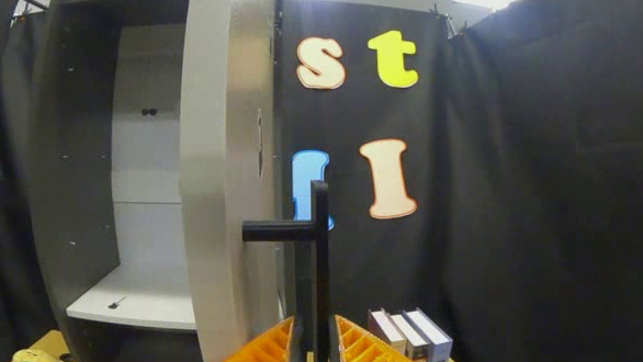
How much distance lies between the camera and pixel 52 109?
15.5 centimetres

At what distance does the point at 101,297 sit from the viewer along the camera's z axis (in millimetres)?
180

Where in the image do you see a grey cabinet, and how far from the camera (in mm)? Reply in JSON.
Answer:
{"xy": [88, 174], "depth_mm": 202}

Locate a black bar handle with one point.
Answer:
[319,251]

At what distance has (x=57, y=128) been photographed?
6.40 inches

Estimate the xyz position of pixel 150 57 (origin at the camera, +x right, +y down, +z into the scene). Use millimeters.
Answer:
(-134, -110, 244)

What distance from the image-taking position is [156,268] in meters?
0.242

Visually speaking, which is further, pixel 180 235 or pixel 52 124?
pixel 180 235

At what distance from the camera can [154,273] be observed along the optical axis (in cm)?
23.3

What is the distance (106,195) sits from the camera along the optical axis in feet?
0.760

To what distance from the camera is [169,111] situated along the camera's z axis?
9.84 inches

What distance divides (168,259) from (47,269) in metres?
0.114

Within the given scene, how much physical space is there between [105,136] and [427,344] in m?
0.277

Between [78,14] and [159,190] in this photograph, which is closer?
[78,14]

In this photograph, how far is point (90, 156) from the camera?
0.678ft

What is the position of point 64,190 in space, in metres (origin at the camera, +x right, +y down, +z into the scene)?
(-0.149, 0.008, 0.170)

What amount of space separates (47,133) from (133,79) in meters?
0.110

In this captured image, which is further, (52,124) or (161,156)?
(161,156)

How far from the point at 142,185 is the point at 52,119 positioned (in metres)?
0.102

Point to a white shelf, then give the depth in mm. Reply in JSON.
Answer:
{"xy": [134, 302], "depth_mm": 184}
